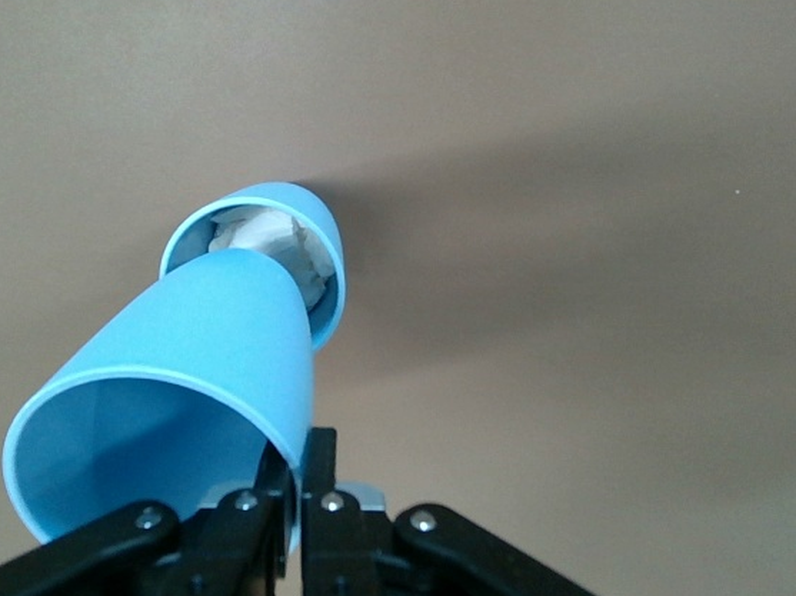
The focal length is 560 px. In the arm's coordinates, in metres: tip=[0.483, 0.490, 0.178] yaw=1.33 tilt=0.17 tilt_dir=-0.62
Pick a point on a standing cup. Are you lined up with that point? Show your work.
Standing cup: pixel (317, 237)
Where the gripper would land: (329, 332)
Error right in the image: about -0.007 m
Error up in the image: about 0.041 m
Image right, in the arm's axes = (cos(yaw), sin(yaw)) = (cos(1.33), sin(1.33)) = (0.238, 0.971)
Image up, in the arm's axes = (-sin(yaw), cos(yaw)) = (-0.971, 0.238)
Move = error right * image right + error up * image up = -0.007 * (0.238, 0.971) + 0.041 * (-0.971, 0.238) = (-0.041, 0.003) m
Goal = tip + move = (0.483, 0.490) + (-0.041, 0.003) = (0.442, 0.493) m
Distance to move = sqrt((-0.041)^2 + 0.003^2) = 0.041 m
Lined up (within 0.02 m)? 0.041 >= 0.02, so no
